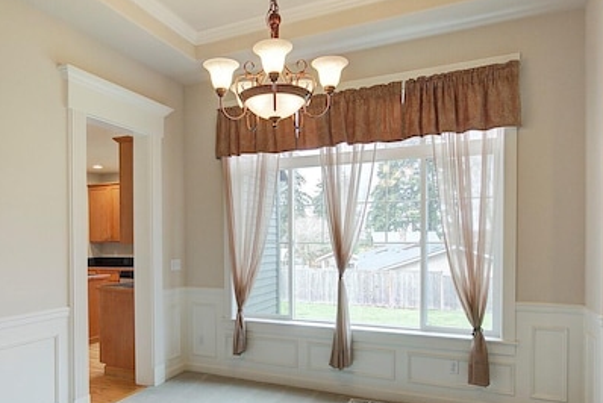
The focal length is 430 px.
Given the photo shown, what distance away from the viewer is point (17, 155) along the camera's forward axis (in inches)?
109

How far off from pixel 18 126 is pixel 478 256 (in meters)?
3.48

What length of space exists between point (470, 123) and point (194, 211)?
2700mm

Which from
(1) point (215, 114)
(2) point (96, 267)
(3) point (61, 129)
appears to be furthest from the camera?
(2) point (96, 267)

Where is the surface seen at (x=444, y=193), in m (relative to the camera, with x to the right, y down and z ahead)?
(1.13, -0.05, 3.65)

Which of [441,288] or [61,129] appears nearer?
[61,129]

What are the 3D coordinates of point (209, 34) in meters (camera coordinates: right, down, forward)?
(-0.84, -1.49, 3.97)

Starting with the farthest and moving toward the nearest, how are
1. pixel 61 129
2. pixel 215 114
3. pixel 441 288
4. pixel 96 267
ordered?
pixel 96 267 → pixel 215 114 → pixel 441 288 → pixel 61 129

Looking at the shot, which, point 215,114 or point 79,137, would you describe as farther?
point 215,114

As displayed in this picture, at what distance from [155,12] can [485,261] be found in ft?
10.7

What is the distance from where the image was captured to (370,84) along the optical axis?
3950 millimetres

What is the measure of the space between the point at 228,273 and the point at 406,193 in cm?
189

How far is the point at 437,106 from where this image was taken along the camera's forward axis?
3691 mm

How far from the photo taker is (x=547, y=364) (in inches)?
134

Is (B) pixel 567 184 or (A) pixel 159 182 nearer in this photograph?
(B) pixel 567 184

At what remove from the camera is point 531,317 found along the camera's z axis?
3448 mm

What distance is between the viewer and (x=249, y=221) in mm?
4230

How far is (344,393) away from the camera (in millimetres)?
3846

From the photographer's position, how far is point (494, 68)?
358 cm

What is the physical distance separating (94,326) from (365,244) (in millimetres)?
4242

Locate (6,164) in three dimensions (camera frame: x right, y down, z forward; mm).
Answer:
(-1948, -244, 2699)

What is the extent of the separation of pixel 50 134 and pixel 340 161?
2369 mm

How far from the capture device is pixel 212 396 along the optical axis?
3693mm
